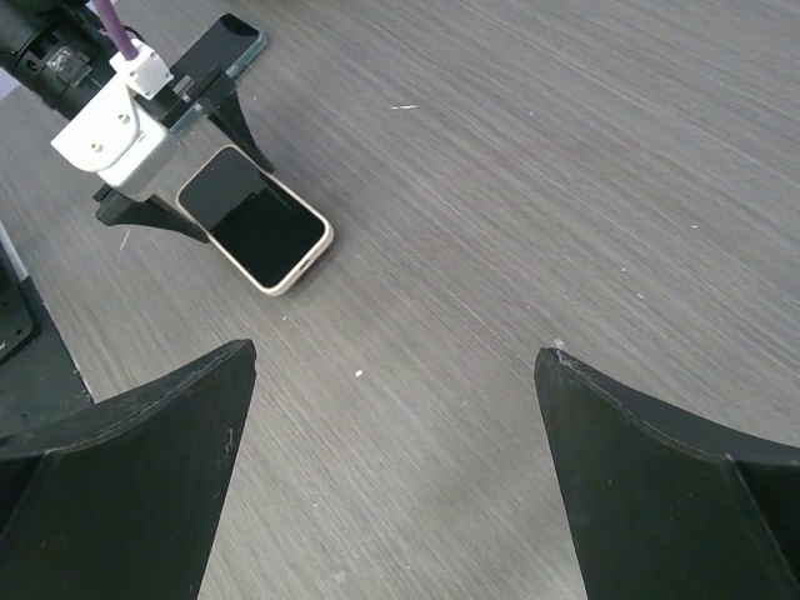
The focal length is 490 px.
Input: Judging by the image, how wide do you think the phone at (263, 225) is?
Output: Probably around 75mm.
